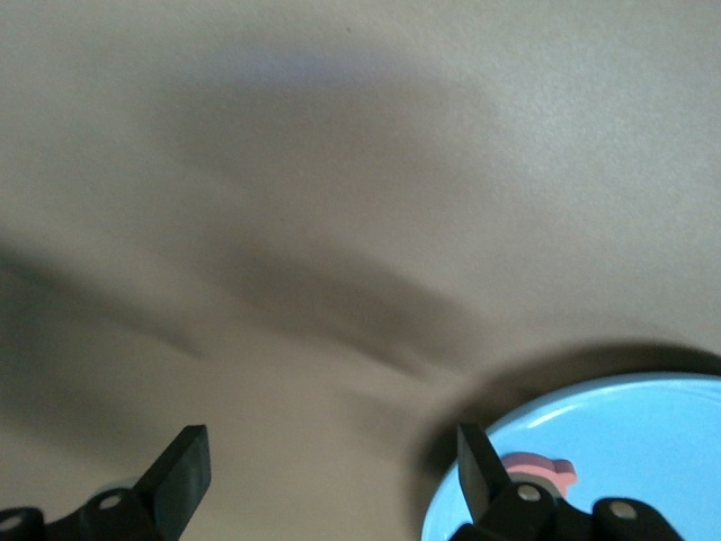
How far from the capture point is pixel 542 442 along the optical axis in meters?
0.199

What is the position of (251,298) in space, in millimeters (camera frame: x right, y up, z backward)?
(-50, -12, -197)

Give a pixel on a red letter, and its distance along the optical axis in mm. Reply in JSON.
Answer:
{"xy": [539, 469], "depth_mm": 199}

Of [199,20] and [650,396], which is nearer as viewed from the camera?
[199,20]

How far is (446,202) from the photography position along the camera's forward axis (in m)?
0.171

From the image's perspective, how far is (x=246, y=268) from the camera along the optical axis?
19.2cm

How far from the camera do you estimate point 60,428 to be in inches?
9.52

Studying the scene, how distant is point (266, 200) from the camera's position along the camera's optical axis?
0.180 m

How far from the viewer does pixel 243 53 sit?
161 mm

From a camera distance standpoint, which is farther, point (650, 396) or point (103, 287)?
point (103, 287)

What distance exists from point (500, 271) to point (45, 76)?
0.200 m

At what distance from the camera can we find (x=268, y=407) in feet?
0.715

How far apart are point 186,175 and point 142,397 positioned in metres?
0.122

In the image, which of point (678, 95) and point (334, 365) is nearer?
point (678, 95)

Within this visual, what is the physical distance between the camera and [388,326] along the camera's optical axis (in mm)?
193

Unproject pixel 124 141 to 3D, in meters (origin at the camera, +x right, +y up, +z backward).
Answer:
(-0.099, 0.054, -0.179)

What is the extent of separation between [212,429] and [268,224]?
0.119 meters

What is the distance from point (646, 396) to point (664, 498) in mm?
62
